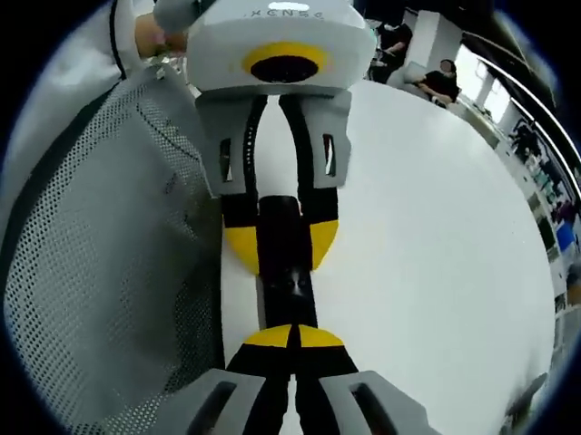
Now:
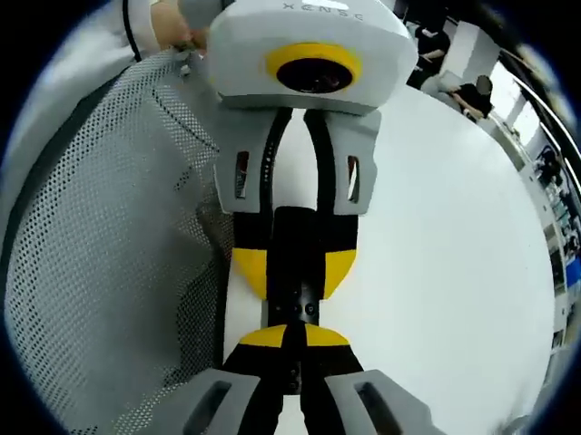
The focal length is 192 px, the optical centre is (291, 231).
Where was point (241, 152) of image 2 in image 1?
[223, 140]
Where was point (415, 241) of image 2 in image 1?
[394, 215]
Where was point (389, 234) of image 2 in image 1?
[368, 210]
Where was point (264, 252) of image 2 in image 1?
[253, 228]
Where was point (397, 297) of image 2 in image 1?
[385, 267]
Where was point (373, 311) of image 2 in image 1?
[364, 281]
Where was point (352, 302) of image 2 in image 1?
[342, 274]
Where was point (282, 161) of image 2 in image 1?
[261, 158]
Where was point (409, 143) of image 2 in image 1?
[379, 132]
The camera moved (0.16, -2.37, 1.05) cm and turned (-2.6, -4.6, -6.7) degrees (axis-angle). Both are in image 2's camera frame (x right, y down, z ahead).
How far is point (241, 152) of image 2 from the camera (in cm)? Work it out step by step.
Same point in image 1: (223, 140)
Lens distortion: too large to triangulate
Estimated depth ≈ 9.8 cm
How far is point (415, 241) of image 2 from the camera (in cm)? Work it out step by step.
Same point in image 1: (394, 215)
Lens distortion: too large to triangulate
Estimated depth ≈ 17.7 cm
